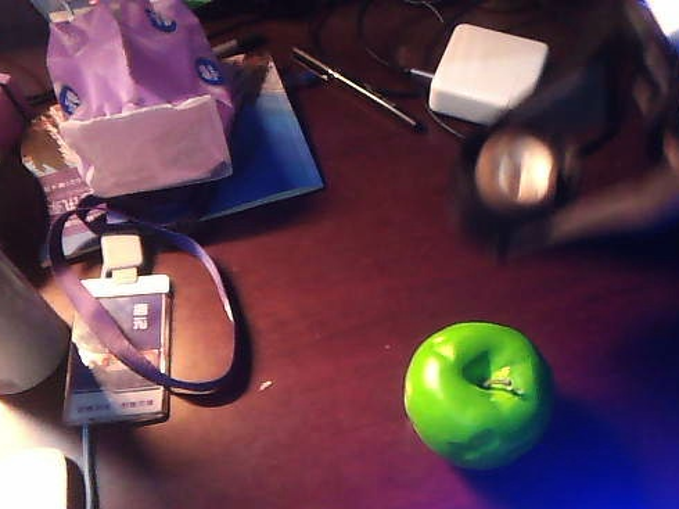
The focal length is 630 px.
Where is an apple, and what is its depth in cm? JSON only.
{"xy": [478, 401], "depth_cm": 31.0}
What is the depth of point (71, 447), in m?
0.385
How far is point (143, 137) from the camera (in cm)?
40.6
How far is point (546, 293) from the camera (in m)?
0.430
